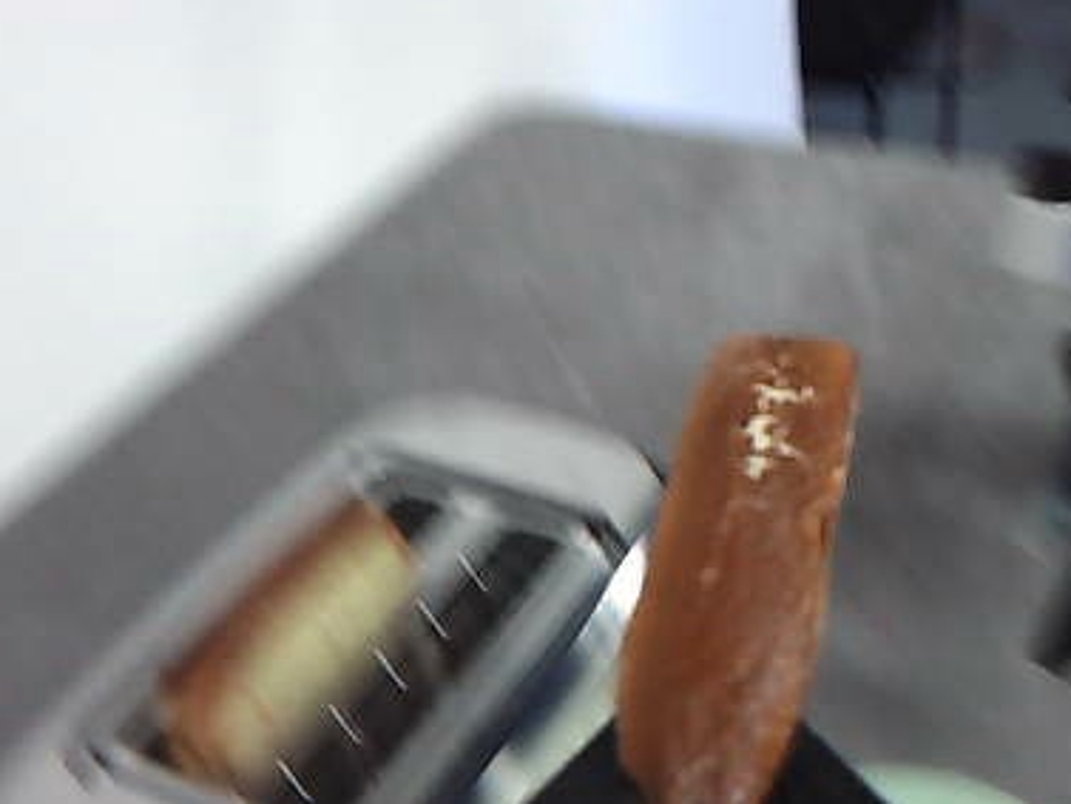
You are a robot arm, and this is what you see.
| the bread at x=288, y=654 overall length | 4.0 inches |
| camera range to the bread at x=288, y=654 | 16.3 inches |
